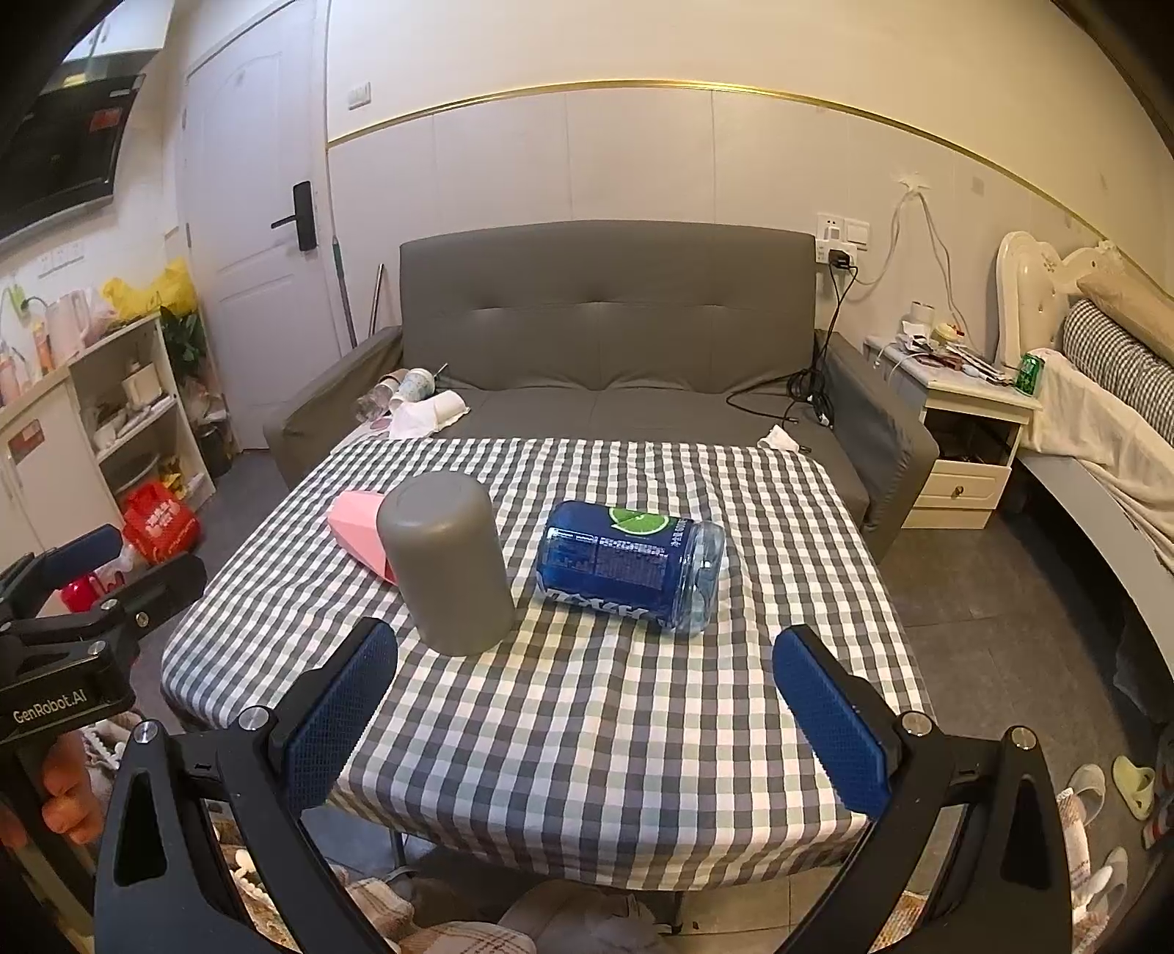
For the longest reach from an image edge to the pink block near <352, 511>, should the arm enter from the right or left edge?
right
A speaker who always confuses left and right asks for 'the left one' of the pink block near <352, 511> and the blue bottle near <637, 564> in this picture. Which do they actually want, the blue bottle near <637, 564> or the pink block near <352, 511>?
the blue bottle
